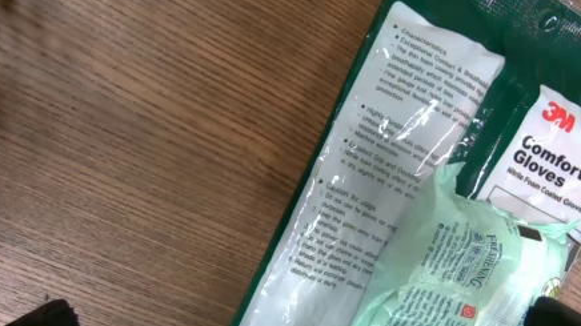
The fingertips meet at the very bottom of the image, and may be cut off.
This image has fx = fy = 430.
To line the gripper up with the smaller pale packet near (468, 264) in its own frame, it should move 5.7 cm to the right and 2.2 cm down.
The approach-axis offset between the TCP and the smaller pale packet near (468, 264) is 4.9 cm.
